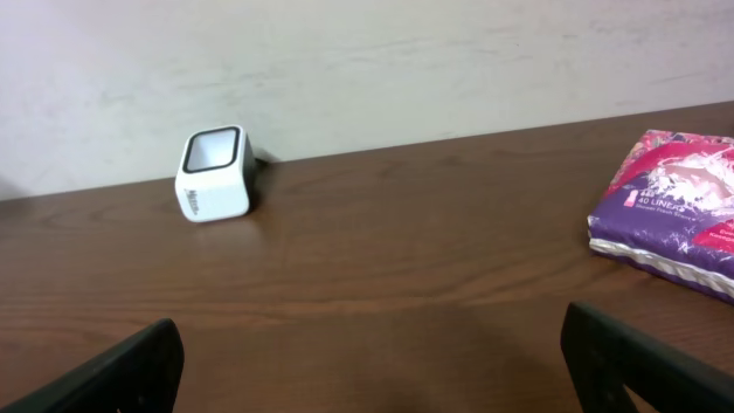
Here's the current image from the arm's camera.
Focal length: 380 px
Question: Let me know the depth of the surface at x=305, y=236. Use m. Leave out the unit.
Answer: 0.43

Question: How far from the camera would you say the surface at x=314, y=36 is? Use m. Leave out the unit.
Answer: 0.54

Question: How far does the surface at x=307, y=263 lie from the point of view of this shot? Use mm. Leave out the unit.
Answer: 392

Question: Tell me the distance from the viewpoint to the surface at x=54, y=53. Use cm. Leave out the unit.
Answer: 55

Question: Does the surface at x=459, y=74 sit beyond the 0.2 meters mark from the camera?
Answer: yes

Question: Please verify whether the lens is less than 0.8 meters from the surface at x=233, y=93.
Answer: yes

